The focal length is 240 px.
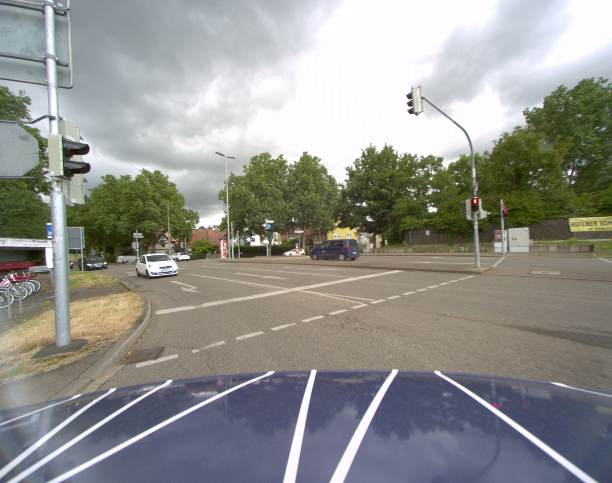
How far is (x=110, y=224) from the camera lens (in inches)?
1828

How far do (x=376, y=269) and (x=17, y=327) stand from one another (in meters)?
13.4

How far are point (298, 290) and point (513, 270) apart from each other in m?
10.1

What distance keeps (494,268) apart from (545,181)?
48.4ft

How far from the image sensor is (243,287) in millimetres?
10498

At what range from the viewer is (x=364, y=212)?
102 feet

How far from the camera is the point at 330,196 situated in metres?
51.1

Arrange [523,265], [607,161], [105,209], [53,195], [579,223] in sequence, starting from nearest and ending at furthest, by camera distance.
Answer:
1. [53,195]
2. [523,265]
3. [579,223]
4. [607,161]
5. [105,209]

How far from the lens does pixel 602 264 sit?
11.3m

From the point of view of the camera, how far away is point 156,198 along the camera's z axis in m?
49.6

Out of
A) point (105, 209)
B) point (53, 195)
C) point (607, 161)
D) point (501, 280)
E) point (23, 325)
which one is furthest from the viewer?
point (105, 209)

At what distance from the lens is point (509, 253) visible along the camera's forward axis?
17.6 meters

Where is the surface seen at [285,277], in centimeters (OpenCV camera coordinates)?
(-109, 193, 1295)

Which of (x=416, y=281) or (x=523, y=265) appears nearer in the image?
(x=416, y=281)

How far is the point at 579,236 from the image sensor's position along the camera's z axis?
56.4 ft

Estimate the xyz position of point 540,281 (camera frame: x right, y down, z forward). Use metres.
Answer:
(8.51, 1.46, 8.36)

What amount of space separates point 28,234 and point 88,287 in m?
14.6

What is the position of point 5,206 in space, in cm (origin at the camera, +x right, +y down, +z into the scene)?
(-2440, -278, 2063)

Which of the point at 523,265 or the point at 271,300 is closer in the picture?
the point at 271,300

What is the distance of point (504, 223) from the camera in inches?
741

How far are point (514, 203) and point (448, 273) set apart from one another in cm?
1329

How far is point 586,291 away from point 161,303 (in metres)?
13.0

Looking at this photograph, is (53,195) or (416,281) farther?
(416,281)
